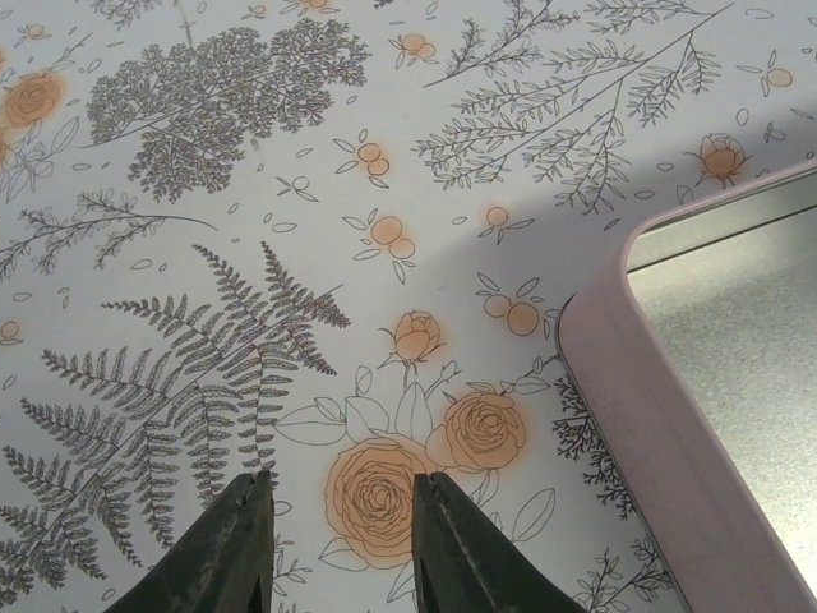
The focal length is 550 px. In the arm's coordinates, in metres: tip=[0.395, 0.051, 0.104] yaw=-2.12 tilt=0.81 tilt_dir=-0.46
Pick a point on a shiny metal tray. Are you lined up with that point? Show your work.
Shiny metal tray: pixel (724, 309)
Spot straight below the gripper: (369, 512)
Gap right in the image ≈ 0.127 m
Gap up in the image ≈ 0.066 m
Image right, in the arm's axes = (cos(yaw), sin(yaw)) = (cos(-2.12), sin(-2.12)) = (-0.522, -0.853)
Image up, in the arm's axes = (-sin(yaw), cos(yaw)) = (0.853, -0.522)
Move = gap right × image right + gap up × image up = 0.127 × (-0.522, -0.853) + 0.066 × (0.853, -0.522) = (-0.010, -0.143) m
New position = tip + move = (0.395, 0.051) + (-0.010, -0.143) = (0.385, -0.092) m
Length of the move = √((-0.010)² + (-0.143)²) = 0.143 m
Lined up (within 0.02 m)? 0.143 ≥ 0.02, so no
